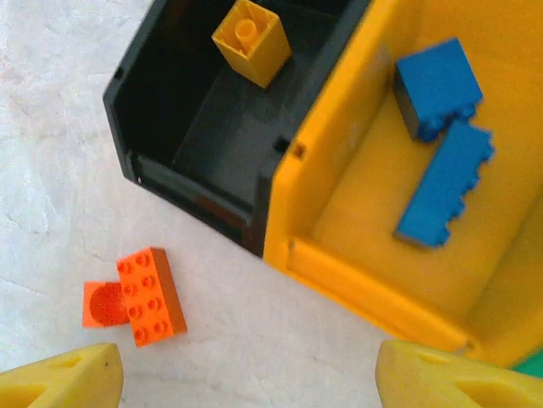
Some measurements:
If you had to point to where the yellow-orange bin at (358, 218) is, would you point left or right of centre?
right
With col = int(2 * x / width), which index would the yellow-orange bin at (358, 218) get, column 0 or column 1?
column 1
